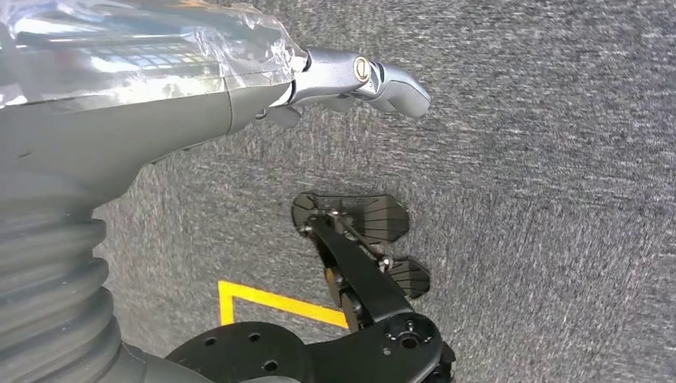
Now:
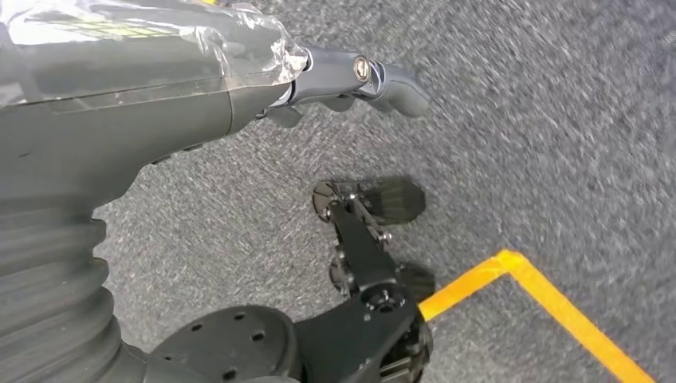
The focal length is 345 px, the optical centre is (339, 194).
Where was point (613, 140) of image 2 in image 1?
[609, 153]
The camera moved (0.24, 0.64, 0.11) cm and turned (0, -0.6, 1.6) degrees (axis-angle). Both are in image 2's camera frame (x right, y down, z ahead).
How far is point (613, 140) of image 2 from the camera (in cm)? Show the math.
Same point in image 1: (609, 153)
Lens distortion: small
With the camera's turn undone = (609, 153) rotated by (0, 0.6, -1.6) degrees = (614, 145)
Disparity in y = 145 - 140 = 5 px, too small to triangulate
Estimated depth ≈ 47.5 cm
